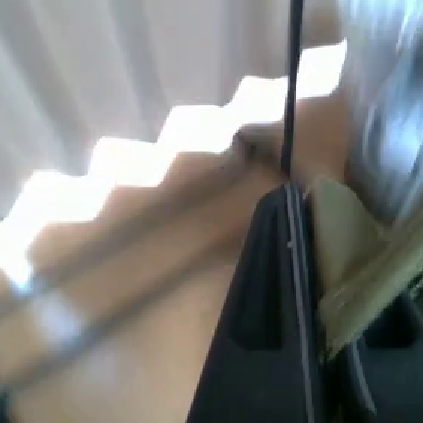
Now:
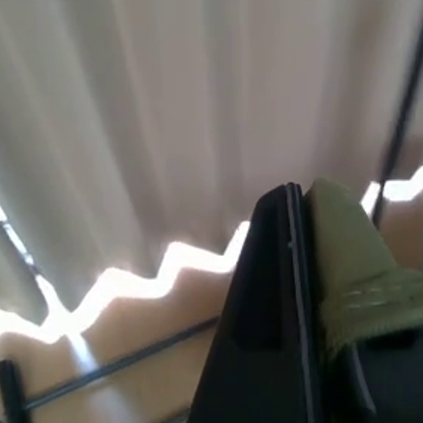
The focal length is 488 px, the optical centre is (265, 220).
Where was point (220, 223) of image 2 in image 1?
[141, 113]
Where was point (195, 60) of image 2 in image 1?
out of view
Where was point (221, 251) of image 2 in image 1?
[149, 146]
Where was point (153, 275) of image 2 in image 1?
[81, 179]
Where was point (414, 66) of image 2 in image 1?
out of view
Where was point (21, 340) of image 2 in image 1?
out of view
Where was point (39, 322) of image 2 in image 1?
out of view
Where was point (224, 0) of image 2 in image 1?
out of view
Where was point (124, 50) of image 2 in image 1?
out of view
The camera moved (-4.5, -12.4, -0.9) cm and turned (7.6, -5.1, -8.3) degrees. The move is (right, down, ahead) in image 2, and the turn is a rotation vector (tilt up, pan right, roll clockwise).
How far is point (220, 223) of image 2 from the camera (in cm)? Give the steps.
Match in image 1: (141, 113)
Lens distortion: small
Without the rotation = (141, 113) rotated by (-7.6, 5.1, 8.3) degrees = (200, 167)
Parallax in y = 167 − 223 = -56 px
Pixels from centre = 167 − 220 = -53 px
Depth = (focal length × move down − pixels from centre × move ahead) / parallax = (488 × (-12.4) − (-53) × (-0.9)) / (-56) = (-6051.2 − 47.7) / (-56) = -6098.9 / (-56) = 108.9 cm
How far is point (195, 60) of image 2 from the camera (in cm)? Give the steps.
Match in image 1: out of view, so can't triangulate
Depth ≈ 77.1 cm
